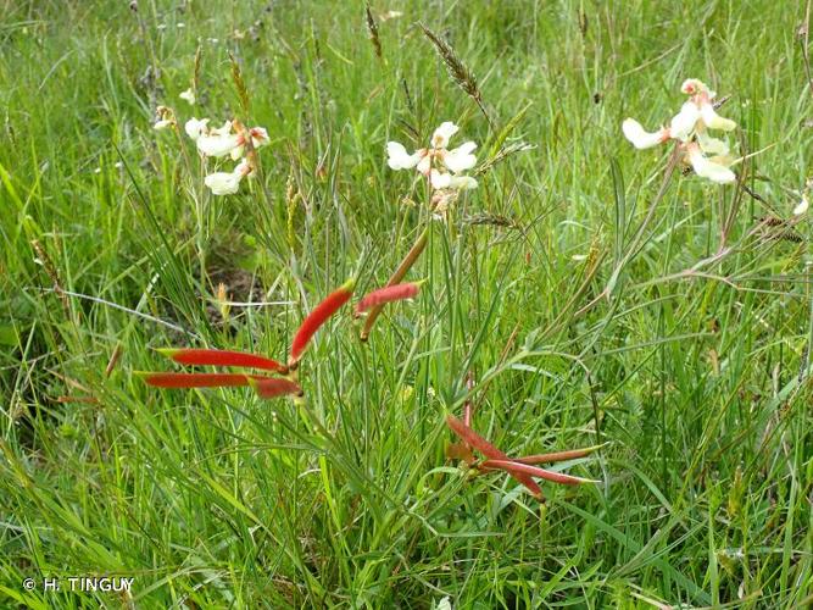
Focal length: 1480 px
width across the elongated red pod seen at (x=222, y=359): 0.2 inches.
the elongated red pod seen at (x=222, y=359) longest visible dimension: 1.7 inches.
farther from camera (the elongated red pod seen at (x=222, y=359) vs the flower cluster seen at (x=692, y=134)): The flower cluster.
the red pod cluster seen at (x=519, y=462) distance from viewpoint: 23.7 inches.
